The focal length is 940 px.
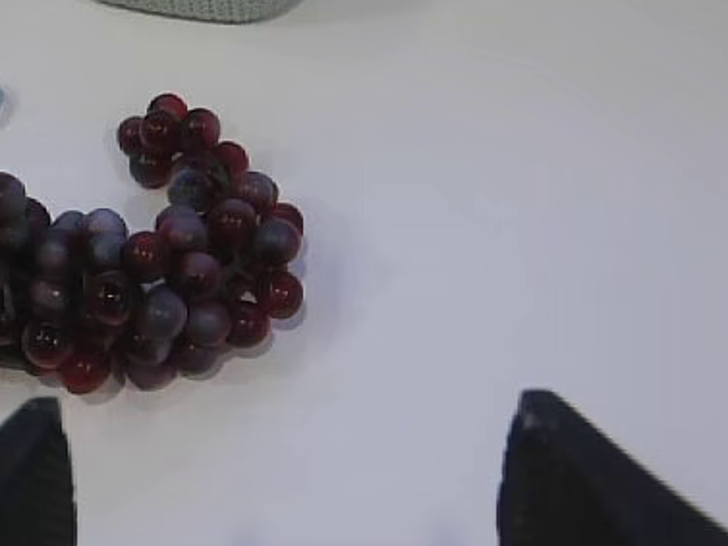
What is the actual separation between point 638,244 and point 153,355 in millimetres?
213

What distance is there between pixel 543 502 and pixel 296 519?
0.24 meters

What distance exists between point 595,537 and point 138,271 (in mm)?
256

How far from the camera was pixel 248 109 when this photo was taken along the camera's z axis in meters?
0.45

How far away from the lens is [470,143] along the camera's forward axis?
1.465 feet

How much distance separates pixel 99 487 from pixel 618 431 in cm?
19.2

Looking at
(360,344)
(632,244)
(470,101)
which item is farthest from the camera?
(470,101)

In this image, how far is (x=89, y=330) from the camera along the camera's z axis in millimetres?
334

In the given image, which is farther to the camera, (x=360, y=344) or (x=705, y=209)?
(x=705, y=209)

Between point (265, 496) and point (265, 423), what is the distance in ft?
0.09

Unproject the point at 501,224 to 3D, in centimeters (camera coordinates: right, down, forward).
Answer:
(6.0, -2.1, 42.0)

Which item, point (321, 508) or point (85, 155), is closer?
point (321, 508)

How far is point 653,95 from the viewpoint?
0.47 m

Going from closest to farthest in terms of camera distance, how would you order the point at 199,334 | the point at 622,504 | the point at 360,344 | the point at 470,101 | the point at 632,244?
1. the point at 622,504
2. the point at 199,334
3. the point at 360,344
4. the point at 632,244
5. the point at 470,101

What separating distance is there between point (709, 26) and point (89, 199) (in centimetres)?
32.7

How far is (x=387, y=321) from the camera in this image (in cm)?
38.7

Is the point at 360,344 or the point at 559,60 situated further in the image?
the point at 559,60

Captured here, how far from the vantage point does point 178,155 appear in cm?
41.1

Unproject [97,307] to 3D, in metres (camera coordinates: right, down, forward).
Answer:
(-0.091, 0.012, 0.318)

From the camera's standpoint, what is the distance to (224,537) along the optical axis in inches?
13.12

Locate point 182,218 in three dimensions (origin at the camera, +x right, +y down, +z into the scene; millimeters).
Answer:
(-66, -20, 342)

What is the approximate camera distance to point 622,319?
0.40m

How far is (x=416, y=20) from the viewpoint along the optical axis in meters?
0.49
